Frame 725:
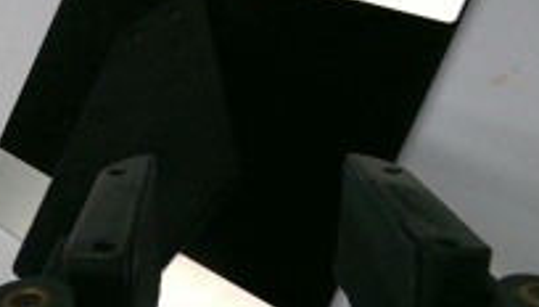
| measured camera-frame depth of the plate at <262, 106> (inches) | 7.8 |
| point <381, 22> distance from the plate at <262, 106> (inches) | 1.8 |
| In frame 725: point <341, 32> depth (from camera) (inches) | 7.6 |
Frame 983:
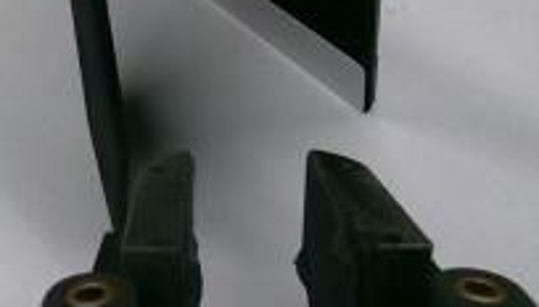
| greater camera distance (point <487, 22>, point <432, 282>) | point <487, 22> |
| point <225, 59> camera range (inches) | 7.9 |
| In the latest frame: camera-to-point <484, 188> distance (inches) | 7.0 |
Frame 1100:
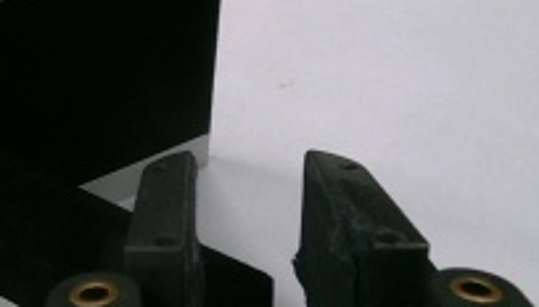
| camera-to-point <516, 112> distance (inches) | 10.5 |
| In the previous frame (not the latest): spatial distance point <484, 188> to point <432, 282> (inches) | 4.4 |
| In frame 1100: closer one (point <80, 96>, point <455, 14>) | point <80, 96> |
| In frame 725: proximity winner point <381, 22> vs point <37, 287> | point <37, 287> |
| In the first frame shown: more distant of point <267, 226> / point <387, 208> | point <267, 226> |
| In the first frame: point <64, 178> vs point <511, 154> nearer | point <511, 154> |
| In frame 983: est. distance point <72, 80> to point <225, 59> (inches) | 2.1 |
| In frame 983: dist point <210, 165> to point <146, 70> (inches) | 1.7 |
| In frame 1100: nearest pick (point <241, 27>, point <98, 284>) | point <98, 284> |
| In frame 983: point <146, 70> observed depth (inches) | 7.7 |
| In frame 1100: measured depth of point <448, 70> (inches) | 11.1 |
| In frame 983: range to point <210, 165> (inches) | 7.0 |
